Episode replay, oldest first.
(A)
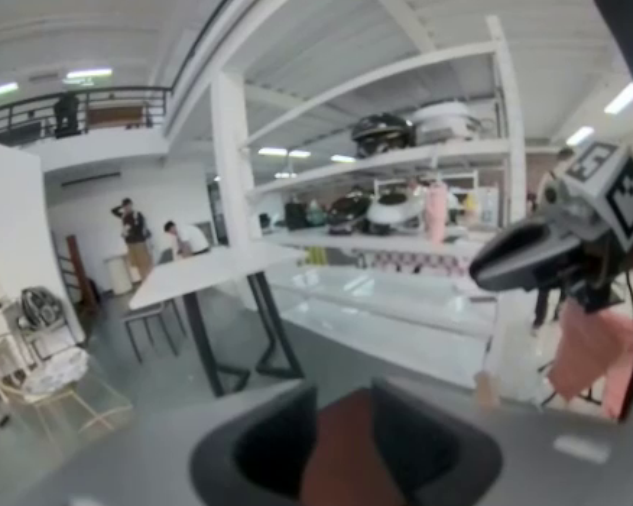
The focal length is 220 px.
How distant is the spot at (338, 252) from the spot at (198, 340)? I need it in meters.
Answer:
My estimate is 1.94 m.
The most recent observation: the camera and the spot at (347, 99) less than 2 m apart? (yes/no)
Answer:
Yes
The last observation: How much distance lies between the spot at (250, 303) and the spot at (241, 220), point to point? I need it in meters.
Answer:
I get 0.84 m.
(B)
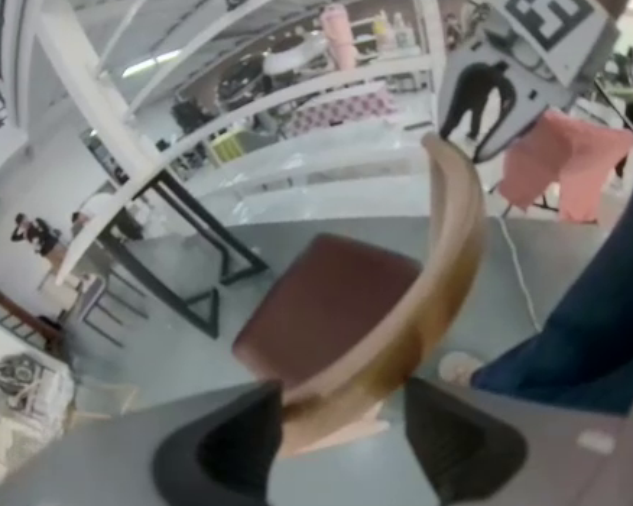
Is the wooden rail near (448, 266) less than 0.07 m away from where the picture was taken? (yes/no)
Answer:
No
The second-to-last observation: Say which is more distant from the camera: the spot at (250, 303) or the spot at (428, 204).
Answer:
The spot at (250, 303) is more distant.
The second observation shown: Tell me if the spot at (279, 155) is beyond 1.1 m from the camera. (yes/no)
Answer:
Yes
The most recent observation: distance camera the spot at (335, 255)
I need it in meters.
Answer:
Approximately 0.51 m.
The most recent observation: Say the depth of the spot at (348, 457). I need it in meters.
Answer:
It's 0.49 m away.
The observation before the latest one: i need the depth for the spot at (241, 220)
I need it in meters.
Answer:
That's 1.95 m.
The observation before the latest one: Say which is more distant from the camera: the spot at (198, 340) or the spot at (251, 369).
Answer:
the spot at (251, 369)
